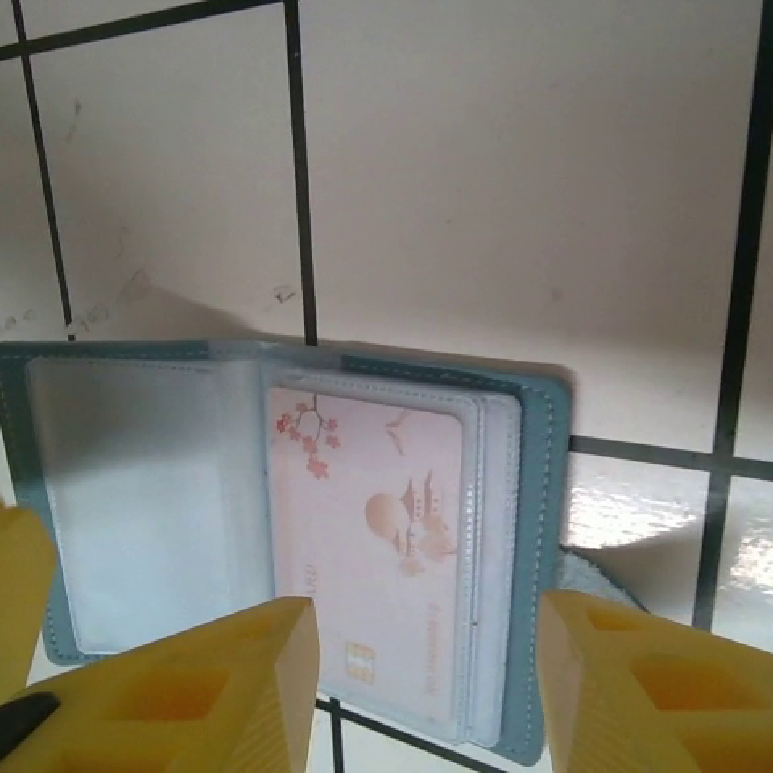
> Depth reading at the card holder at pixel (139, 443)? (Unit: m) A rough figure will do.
Close to 0.18 metres.
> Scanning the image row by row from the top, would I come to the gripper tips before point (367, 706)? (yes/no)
Yes.
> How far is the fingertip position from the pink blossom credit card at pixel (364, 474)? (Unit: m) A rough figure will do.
0.07 metres from the fingertips.
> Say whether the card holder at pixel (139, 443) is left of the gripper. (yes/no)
Yes
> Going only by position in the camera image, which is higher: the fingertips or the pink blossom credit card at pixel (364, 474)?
In the camera image, the pink blossom credit card at pixel (364, 474) appears higher than the fingertips.
